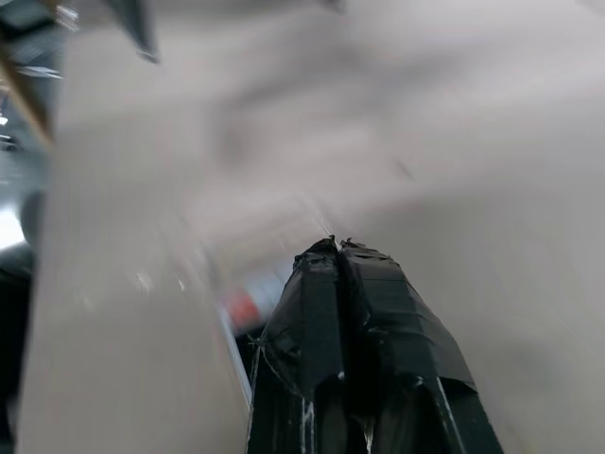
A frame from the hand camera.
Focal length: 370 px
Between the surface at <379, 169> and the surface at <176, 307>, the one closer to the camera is the surface at <176, 307>.
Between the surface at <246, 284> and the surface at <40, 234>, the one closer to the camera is the surface at <246, 284>.
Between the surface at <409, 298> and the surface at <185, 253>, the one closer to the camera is the surface at <409, 298>.
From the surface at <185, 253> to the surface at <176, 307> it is 2.6 cm.
